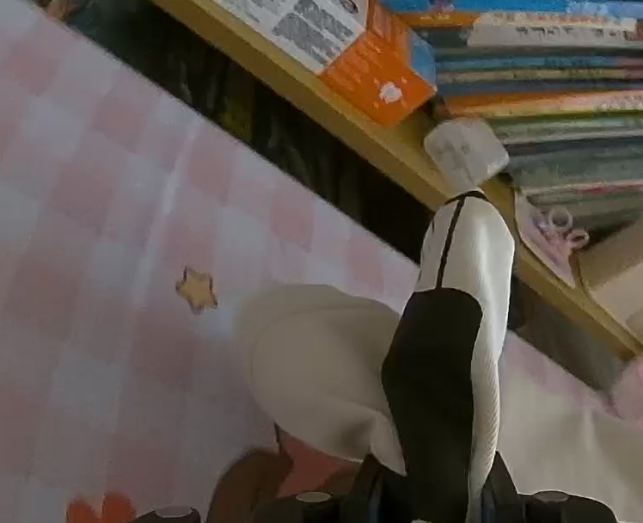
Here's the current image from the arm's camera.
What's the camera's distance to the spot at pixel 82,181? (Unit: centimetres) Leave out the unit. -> 26.1
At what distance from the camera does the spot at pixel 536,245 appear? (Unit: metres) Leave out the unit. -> 0.444
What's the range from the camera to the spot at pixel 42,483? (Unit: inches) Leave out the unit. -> 7.2
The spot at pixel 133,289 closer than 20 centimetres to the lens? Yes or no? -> no
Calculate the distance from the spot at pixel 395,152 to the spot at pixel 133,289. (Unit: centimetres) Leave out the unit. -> 19.0
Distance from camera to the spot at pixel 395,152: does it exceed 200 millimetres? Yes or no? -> yes
